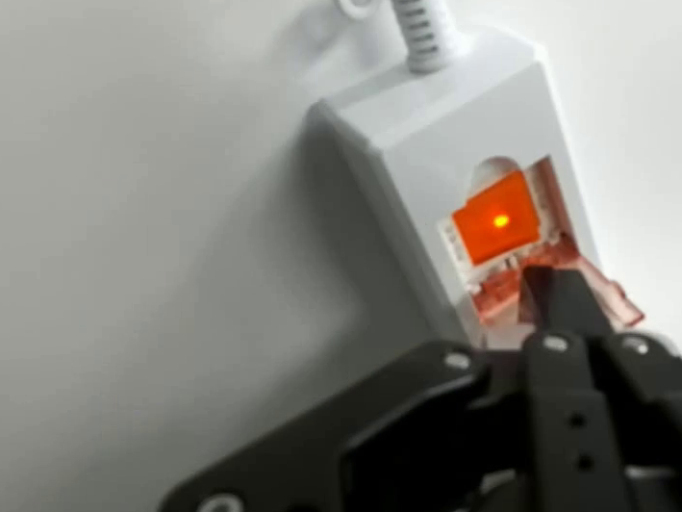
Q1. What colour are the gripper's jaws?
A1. The gripper's jaws are black.

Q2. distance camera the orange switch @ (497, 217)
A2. 18.2 cm

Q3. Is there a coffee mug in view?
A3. No, there isn't.

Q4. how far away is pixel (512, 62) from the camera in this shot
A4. 16.2 cm

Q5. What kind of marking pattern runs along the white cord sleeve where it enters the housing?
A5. Short dark slots

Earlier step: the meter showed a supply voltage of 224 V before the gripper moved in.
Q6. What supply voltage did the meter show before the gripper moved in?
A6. The meter showed a supply voltage of 224 V.

